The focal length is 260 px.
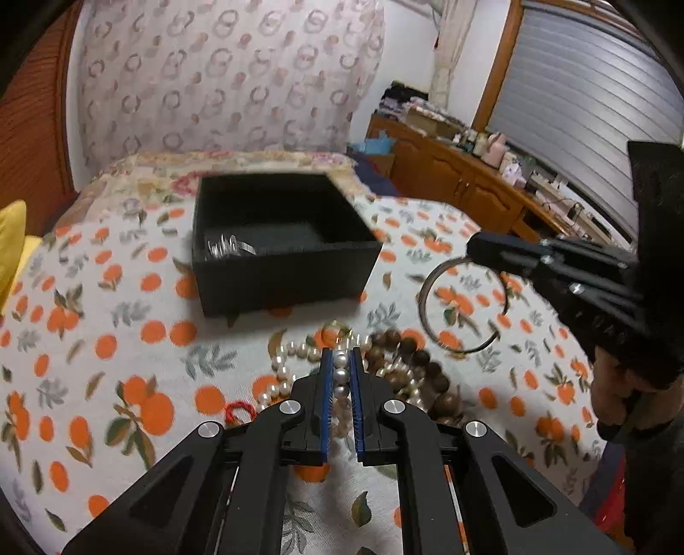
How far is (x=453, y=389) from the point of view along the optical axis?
0.179 metres

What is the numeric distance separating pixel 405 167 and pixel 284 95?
1056mm

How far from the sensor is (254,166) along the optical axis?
1.048 meters

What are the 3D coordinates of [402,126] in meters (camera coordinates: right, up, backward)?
(0.452, 1.215, -1.634)

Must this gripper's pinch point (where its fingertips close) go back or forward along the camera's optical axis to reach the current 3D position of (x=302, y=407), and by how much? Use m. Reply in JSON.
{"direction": "back", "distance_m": 0.051}

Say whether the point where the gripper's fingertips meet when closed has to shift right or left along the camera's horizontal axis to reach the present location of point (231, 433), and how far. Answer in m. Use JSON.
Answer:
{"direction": "left", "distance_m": 0.035}

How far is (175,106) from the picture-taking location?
120.2cm

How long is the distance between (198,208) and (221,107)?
1.894 metres

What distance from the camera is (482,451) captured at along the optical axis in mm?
54

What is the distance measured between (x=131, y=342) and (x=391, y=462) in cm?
17.7

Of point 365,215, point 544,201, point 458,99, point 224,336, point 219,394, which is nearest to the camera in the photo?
point 219,394

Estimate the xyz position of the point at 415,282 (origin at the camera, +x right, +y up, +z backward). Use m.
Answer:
(0.074, 0.008, -0.257)

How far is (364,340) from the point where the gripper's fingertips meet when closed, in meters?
0.063

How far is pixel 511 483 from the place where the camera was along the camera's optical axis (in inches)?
1.77

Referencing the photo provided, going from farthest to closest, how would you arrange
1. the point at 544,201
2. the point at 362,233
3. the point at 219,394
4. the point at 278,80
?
the point at 278,80, the point at 544,201, the point at 362,233, the point at 219,394

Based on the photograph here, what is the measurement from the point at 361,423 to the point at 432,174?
173.7cm

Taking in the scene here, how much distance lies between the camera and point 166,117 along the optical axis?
1.223 meters

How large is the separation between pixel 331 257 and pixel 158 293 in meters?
0.141

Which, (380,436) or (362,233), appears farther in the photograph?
(362,233)

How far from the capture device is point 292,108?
1614 mm

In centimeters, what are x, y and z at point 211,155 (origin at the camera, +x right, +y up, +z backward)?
(-64.1, 66.8, -105.6)

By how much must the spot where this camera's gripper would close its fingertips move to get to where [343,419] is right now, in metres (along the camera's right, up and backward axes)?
(0.001, -0.037, -0.004)

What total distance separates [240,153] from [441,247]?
1210 millimetres

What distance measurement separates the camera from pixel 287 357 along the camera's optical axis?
16.8 centimetres

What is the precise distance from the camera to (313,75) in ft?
4.792

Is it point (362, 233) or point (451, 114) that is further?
point (451, 114)

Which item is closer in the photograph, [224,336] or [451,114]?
[224,336]
